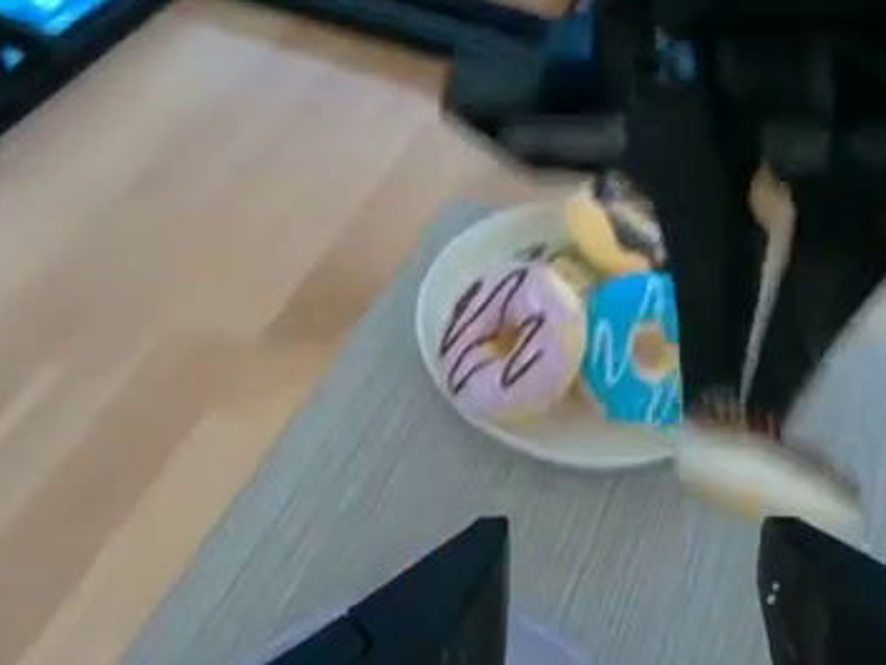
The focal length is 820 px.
Q1. Do we move right or left to line up with the pink donut near x=507, y=341?
A1. left

Q2. Compute the distance along the gripper's forward axis from the finger tips to the pink donut near x=507, y=341. Measure in centimetres. Just the number.
A2. 32

